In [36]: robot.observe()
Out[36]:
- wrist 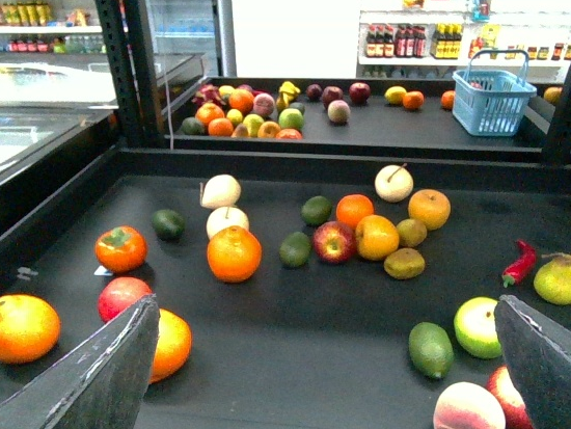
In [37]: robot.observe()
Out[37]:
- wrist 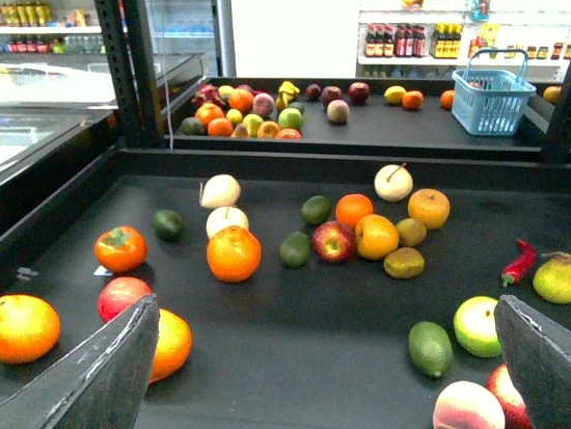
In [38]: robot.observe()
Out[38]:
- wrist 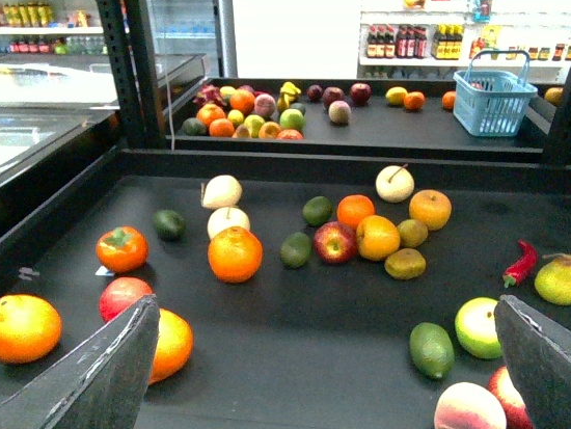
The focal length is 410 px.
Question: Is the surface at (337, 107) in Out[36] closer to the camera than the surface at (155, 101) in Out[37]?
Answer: no

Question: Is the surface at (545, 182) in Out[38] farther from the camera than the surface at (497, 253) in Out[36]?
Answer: yes

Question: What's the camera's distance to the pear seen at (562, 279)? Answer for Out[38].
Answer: 63.9 cm

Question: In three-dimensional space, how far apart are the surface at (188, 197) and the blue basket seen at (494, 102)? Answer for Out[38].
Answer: 104.0 cm

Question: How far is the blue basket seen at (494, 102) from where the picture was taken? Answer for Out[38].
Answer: 134.9 cm

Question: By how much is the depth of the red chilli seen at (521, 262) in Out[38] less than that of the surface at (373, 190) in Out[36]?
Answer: 30.6 cm

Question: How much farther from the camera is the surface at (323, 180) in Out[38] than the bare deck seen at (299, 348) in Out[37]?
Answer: 45.8 cm

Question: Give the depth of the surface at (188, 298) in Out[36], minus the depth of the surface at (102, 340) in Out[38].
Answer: 61.9 cm

